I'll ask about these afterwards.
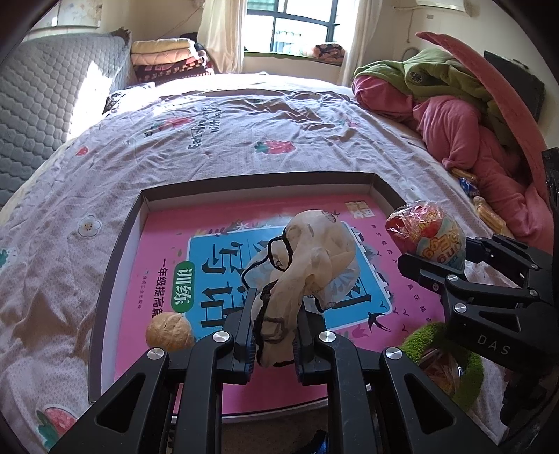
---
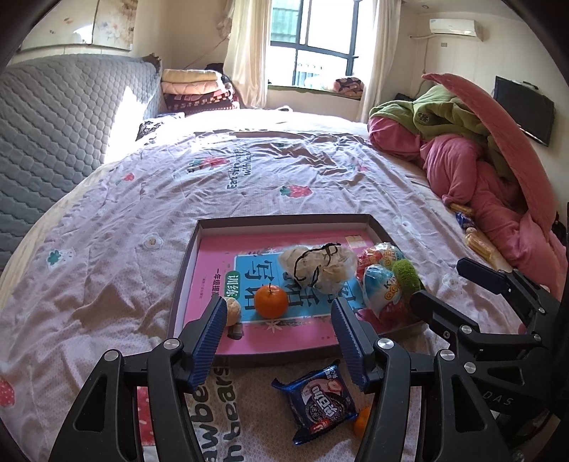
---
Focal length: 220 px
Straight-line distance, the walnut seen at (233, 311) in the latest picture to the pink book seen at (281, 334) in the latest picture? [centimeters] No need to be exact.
About 6cm.
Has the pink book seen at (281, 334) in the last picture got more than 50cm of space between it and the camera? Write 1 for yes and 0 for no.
0
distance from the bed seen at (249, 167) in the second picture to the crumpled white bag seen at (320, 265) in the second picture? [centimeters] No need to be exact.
About 42cm.
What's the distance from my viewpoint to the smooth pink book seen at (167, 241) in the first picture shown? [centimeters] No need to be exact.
About 20cm.
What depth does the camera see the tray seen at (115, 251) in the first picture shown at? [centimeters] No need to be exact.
About 15cm.
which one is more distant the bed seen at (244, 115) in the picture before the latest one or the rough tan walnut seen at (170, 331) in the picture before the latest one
The bed.
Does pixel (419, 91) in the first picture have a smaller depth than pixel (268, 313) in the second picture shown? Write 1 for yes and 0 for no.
0
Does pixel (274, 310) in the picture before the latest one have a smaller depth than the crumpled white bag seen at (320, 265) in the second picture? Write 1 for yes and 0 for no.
1
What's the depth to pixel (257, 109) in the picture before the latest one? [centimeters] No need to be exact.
About 50cm.
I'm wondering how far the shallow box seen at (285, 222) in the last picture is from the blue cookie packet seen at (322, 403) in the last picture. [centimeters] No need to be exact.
About 27cm.
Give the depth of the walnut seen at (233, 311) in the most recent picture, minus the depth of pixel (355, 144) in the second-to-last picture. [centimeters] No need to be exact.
-18cm.
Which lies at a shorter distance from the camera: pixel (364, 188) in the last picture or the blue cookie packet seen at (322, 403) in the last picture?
The blue cookie packet seen at (322, 403) in the last picture.
